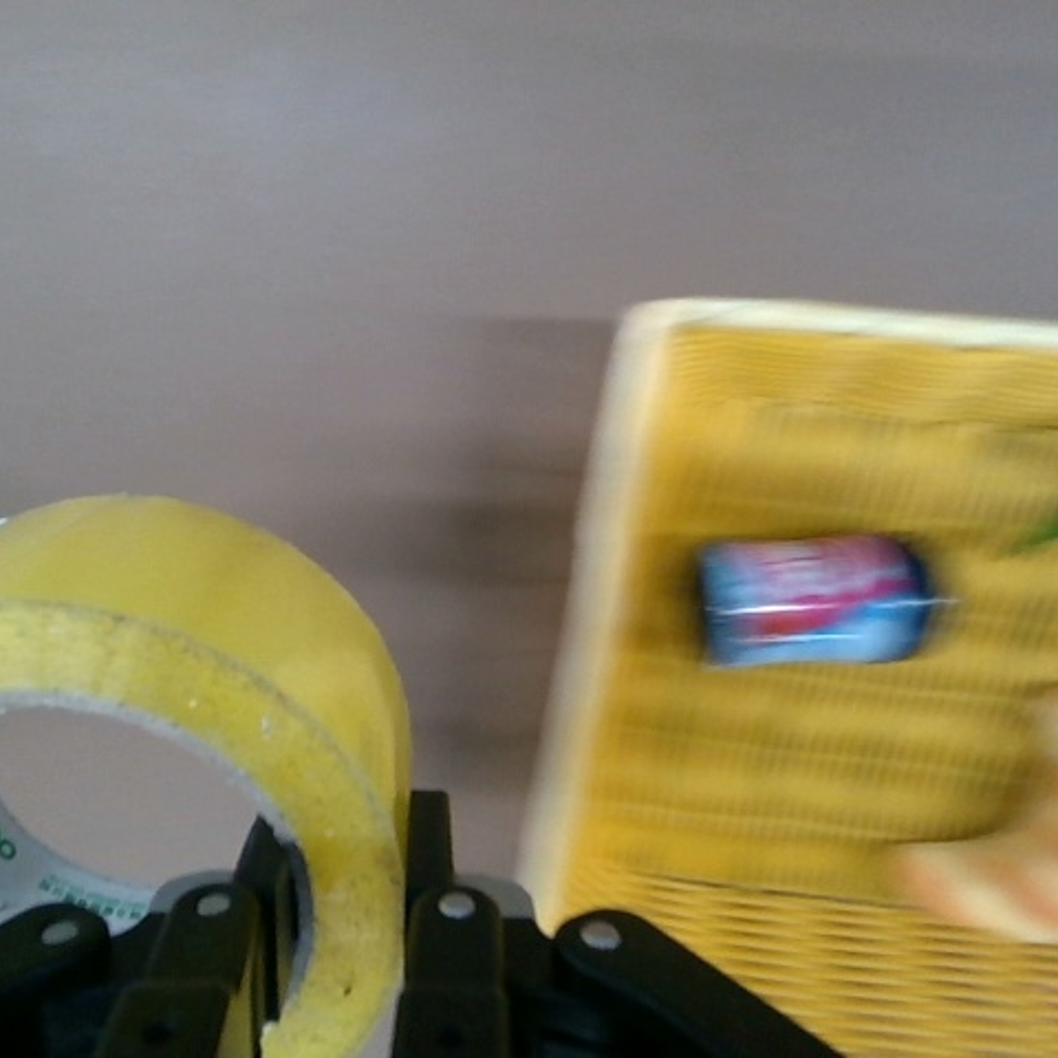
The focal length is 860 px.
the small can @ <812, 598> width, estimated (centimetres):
4.4
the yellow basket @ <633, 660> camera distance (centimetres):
34.8
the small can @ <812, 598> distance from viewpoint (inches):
11.6
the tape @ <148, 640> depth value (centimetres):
10.9
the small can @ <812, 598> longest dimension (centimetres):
7.9
